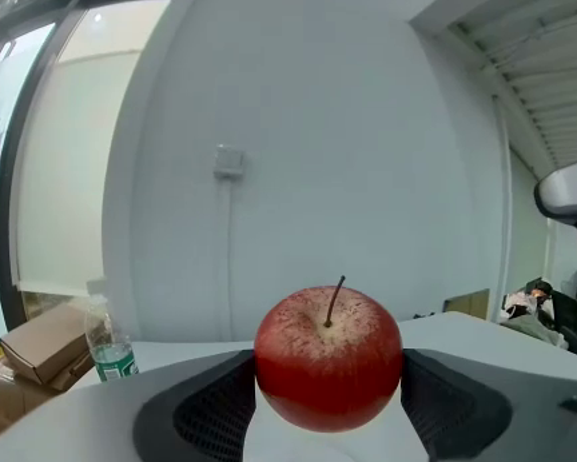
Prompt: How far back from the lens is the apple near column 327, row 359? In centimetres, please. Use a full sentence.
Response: Seen from the camera, the apple near column 327, row 359 lies at a depth of 6.2 centimetres.

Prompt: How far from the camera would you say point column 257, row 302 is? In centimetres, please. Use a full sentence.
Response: From the viewpoint of this photo, point column 257, row 302 is 61.0 centimetres away.

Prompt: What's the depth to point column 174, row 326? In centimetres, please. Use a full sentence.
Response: Seen from the camera, point column 174, row 326 lies at a depth of 54.9 centimetres.

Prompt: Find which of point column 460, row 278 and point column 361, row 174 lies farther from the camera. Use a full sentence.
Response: When point column 460, row 278 and point column 361, row 174 are compared by camera distance, the farther is point column 460, row 278.

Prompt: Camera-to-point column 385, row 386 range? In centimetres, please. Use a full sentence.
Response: The depth of point column 385, row 386 is 5.9 centimetres.

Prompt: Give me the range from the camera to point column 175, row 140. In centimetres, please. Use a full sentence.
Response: In this image, the depth of point column 175, row 140 is roughly 55.5 centimetres.

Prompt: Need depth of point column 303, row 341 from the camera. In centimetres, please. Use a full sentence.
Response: Looking through the camera, point column 303, row 341 is about 7.0 centimetres away.

